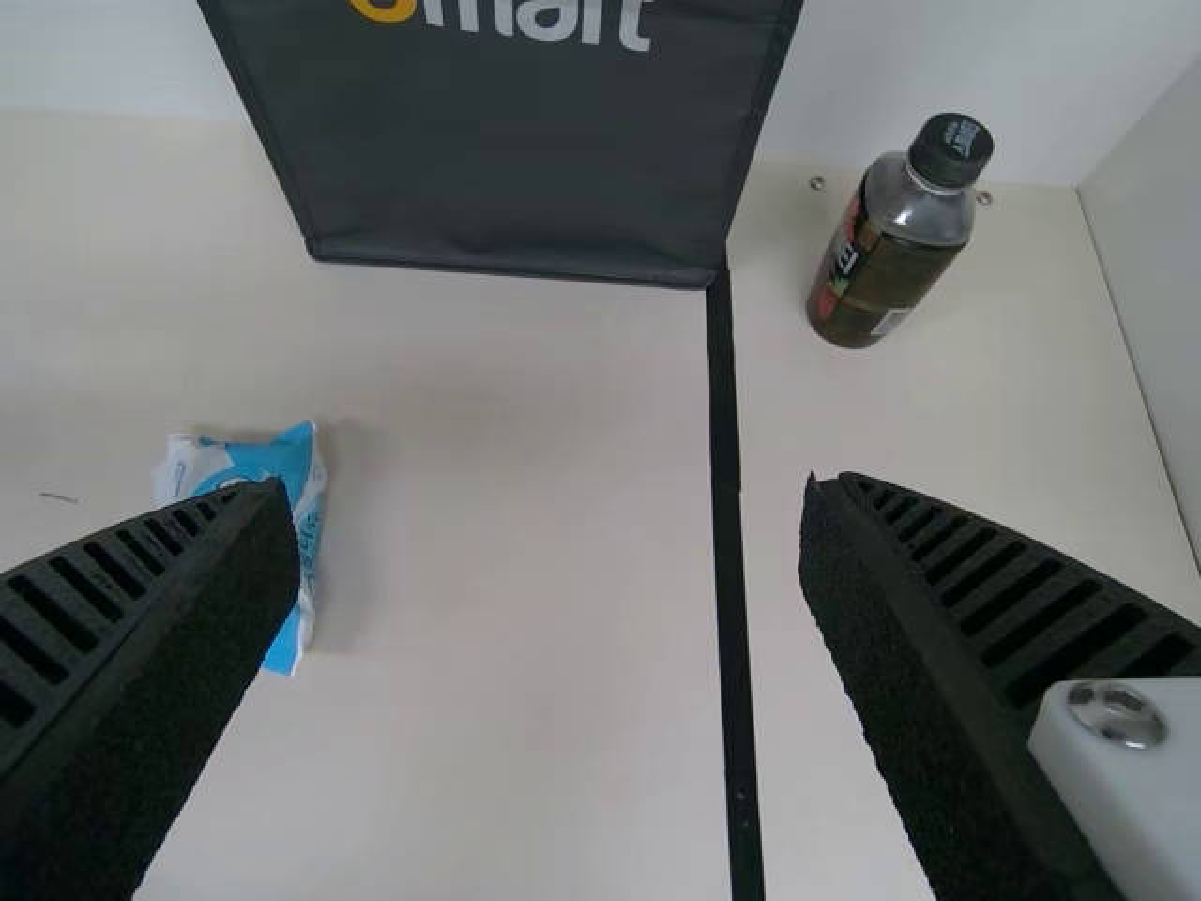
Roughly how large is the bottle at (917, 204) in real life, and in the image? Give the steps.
Actual size ≈ 16.5 cm
Edge pixels: (843, 346), (964, 117)
Apparent size = √((964 − 843)² + (346 − 117)²) = 259 px
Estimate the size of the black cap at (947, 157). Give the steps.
Actual size ≈ 4.0 cm
Edge pixels: (935, 183), (968, 116)
Apparent size = √((968 − 935)² + (183 − 116)²) = 75 px
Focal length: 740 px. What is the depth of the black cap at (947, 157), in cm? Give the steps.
Depth = focal length × actual size / apparent size = 740 × 4.0 / 75 = 39.5 cm
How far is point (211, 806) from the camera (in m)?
0.377
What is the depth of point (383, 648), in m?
0.417
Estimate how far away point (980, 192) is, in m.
0.608
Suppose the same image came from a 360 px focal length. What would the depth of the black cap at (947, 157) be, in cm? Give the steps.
Depth = focal length × actual size / apparent size = 360 × 4.0 / 75 = 19.2 cm
